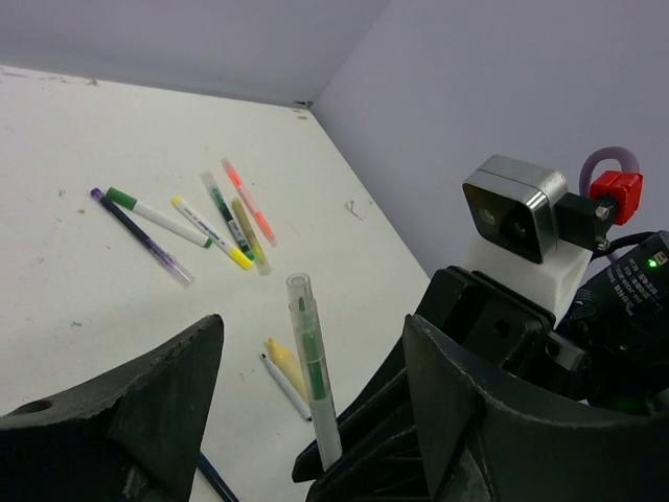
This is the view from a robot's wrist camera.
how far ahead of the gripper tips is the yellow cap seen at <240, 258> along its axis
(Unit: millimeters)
The along-axis distance from the fingertips to the yellow cap seen at <240, 258> works out to 249 millimeters.
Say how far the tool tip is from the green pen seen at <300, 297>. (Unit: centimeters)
The Euclidean distance from the gripper fingertips to the green pen seen at <300, 297> is 1.8 centimeters.
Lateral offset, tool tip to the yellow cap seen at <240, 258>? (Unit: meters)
The sideways correction needed to align the end effector with the yellow cap seen at <240, 258> is 0.113 meters left.
